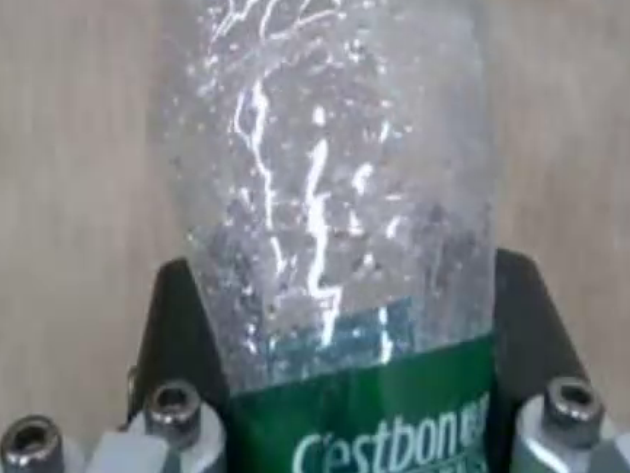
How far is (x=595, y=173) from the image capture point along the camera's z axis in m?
0.410

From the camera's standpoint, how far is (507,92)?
432 mm

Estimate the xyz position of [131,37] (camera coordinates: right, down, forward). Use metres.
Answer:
(-0.110, -0.090, 0.420)

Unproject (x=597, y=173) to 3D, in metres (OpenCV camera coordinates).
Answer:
(0.159, -0.026, 0.410)

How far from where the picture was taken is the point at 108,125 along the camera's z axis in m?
0.387

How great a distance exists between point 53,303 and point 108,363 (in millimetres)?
38

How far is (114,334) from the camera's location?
32.9cm

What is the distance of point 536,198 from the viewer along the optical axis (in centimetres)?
39.8

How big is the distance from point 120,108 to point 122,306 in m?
0.100

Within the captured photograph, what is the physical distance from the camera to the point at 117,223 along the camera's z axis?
35.8cm

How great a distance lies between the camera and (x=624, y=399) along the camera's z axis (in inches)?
13.61

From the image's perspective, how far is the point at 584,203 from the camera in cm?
39.9

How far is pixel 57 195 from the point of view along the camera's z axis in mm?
362

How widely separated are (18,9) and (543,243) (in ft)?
1.057

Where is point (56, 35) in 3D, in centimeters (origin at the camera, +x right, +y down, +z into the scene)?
(-15.5, -9.0, 41.4)
